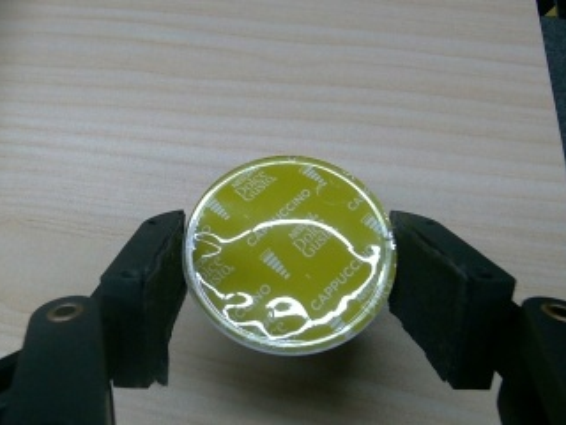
### Camera-to-spot at <193, 406> range? Measure in mm.
112

### How much extra depth does the spot at <266, 46> have over the capsule at <289, 255>? Measure in mm. Not visible? Then just say "N/A".
85

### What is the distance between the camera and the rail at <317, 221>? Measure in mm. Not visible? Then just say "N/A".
N/A

### depth from camera for the spot at <506, 305>
Measure in mm.
68

